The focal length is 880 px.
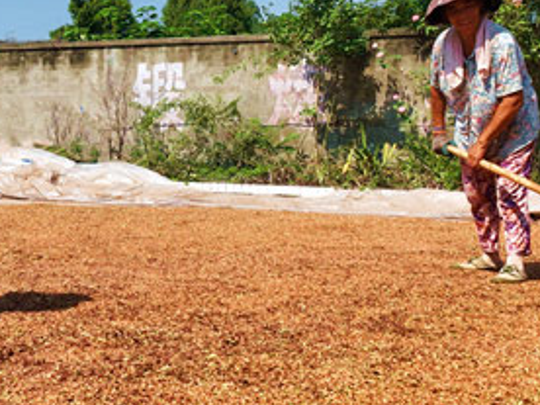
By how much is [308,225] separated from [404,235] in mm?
780

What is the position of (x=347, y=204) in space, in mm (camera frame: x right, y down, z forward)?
(699, -1, 8701)

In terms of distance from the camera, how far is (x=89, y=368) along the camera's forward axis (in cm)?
273

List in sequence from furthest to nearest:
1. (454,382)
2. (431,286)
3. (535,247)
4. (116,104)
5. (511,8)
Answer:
(116,104) > (511,8) > (535,247) > (431,286) > (454,382)

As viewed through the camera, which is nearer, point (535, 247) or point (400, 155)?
point (535, 247)

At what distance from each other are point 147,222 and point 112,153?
4.89 metres

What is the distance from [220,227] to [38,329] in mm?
3573

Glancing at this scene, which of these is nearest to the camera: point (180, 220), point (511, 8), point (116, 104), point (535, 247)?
point (535, 247)

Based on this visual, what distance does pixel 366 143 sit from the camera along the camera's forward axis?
35.6 ft

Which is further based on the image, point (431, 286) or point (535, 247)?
point (535, 247)

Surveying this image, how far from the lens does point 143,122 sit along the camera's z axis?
1148 cm

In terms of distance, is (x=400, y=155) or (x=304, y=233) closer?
(x=304, y=233)

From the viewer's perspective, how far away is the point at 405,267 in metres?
4.91

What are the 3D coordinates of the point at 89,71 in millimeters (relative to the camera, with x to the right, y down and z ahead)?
(-2493, -1801, 11861)

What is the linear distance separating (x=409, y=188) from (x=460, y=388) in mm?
7326

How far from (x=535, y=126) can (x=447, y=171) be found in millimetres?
5264

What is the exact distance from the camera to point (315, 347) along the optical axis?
10.2 ft

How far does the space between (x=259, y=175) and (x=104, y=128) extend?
2531 millimetres

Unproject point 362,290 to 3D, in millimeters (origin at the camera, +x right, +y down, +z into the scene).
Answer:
(392, 380, 4133)

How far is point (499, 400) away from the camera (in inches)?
103

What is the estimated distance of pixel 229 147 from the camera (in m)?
11.1

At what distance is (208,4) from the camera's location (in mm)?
25343

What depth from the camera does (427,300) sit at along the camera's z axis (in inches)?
157
